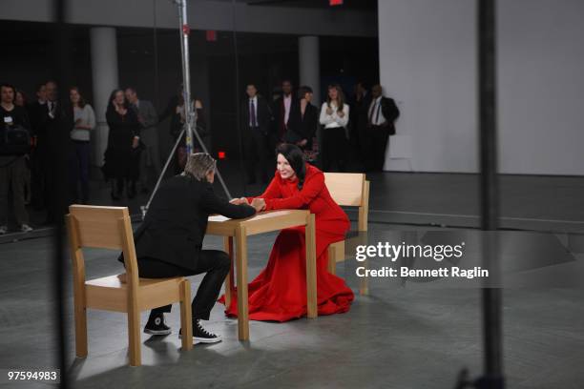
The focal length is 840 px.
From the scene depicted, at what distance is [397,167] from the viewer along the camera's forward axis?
42.4ft

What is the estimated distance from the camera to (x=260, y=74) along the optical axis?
1585 centimetres

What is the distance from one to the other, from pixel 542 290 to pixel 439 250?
2.83 metres

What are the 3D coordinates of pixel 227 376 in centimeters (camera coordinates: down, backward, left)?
(82, -379, 29)

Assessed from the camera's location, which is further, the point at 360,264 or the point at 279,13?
the point at 279,13

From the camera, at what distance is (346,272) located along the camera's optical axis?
602cm

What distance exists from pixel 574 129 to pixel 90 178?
630 cm

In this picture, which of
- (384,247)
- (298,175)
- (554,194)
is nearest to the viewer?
(384,247)

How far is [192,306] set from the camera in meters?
4.39

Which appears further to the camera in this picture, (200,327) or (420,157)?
(420,157)

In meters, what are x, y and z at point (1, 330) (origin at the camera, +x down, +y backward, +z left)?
(0.77, -4.73, 1.64)

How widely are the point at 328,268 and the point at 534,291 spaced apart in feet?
4.36

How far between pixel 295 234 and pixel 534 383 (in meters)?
1.84

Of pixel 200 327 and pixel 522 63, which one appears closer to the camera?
pixel 200 327

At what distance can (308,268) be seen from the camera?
485 centimetres

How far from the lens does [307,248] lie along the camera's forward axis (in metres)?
4.84

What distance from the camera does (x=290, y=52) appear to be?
15.6 m

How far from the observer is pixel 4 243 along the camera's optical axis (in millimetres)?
7758

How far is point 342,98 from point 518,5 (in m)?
2.80

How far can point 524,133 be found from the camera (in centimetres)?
1157

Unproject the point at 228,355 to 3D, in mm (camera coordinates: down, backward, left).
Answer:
(793, -4133, 313)

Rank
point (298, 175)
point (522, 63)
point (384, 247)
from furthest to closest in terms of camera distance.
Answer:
point (522, 63) → point (298, 175) → point (384, 247)

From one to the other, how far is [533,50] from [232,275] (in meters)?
7.61
